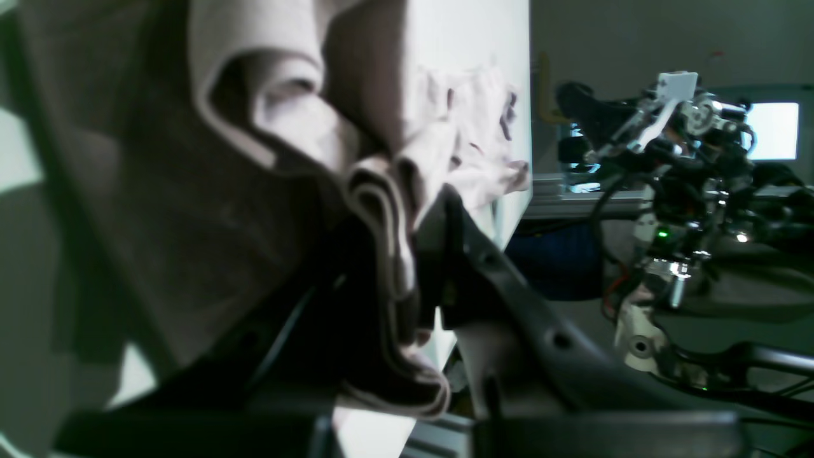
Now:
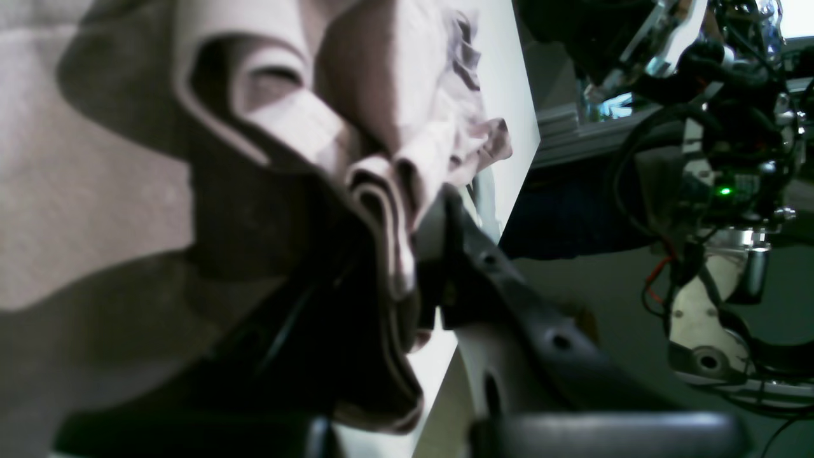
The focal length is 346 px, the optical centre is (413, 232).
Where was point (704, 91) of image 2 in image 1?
[658, 168]
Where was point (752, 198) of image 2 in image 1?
[679, 240]
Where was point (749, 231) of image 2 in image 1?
[676, 264]
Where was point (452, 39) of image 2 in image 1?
[504, 103]
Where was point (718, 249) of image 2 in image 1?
[654, 271]
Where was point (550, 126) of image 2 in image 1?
[539, 187]
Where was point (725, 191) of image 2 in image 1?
[662, 233]
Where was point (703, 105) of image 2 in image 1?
[656, 178]
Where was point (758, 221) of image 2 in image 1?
[683, 259]
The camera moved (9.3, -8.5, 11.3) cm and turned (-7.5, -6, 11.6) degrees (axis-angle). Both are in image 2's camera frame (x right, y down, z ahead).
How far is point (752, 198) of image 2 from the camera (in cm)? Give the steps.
In image 1: (679, 240)
Lens distortion: small
With the camera's turn undone = (679, 240) rotated by (7.5, 6, -11.6) degrees = (738, 130)
Disparity in y = 130 − 198 = -68 px
Pixels from centre = 130 − 232 = -102 px
Depth = (focal length × move down − pixels from centre × move ahead) ÷ disparity = (346 × (-8.5) − (-102) × 11.3) ÷ (-68) = (-2941 − (-1152.6)) ÷ (-68) = -1788.4 ÷ (-68) = 26.3 cm
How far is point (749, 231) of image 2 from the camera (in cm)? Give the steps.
In image 1: (676, 264)
Lens distortion: small
With the camera's turn undone = (676, 264) rotated by (7.5, 6, -11.6) degrees = (737, 157)
Disparity in y = 157 − 231 = -74 px
Pixels from centre = 157 − 232 = -75 px
Depth = (focal length × move down − pixels from centre × move ahead) ÷ disparity = (346 × (-8.5) − (-75) × 11.3) ÷ (-74) = (-2941 − (-847.5)) ÷ (-74) = -2093.5 ÷ (-74) = 28.3 cm
